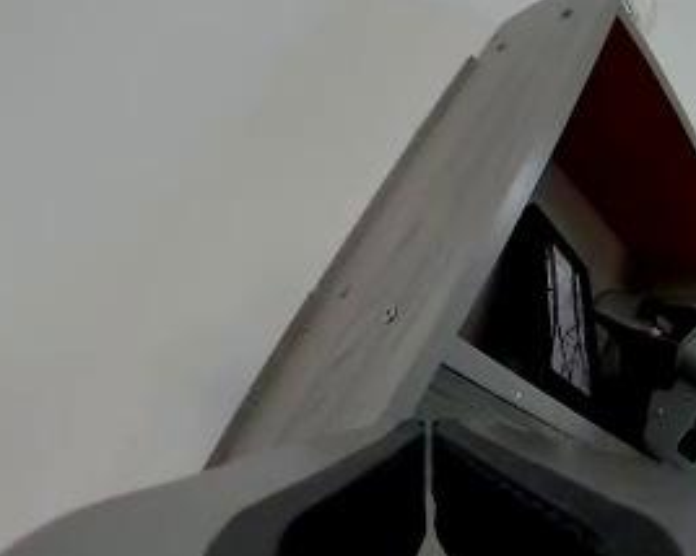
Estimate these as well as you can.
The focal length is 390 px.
So how far away from us is the surface at 286,362 in this picture in millimetres? Roughly is fine. Tell me briefly. Somewhere near 250 mm.
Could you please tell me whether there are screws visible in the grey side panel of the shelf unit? Yes, there are screws visible in the grey side panel.
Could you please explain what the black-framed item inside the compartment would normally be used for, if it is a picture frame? A picture frame is normally used for holding and displaying a picture or photo.
what is distance of the red inner panel seen at 642,164 to the camera
I need it in millimetres. Roughly is fine. Tell me briefly. 248 mm from the camera.
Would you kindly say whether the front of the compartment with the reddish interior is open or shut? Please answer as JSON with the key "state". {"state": "open"}
Verify: the surface at 375,141 has smaller depth from the camera than the surface at 125,196. no
Of the surface at 63,274 and the surface at 668,297, which has the smaller depth? Tell me briefly. The surface at 63,274.
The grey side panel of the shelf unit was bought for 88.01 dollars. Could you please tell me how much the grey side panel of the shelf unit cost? The grey side panel of the shelf unit cost 88.01 dollars.
